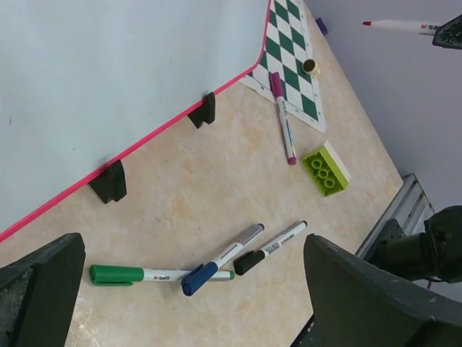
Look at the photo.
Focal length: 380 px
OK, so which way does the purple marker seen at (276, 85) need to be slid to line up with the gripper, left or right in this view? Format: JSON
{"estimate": "left"}

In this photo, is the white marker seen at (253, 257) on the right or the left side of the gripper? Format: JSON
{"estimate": "right"}

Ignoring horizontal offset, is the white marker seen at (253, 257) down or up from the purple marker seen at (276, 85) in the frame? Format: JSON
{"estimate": "down"}

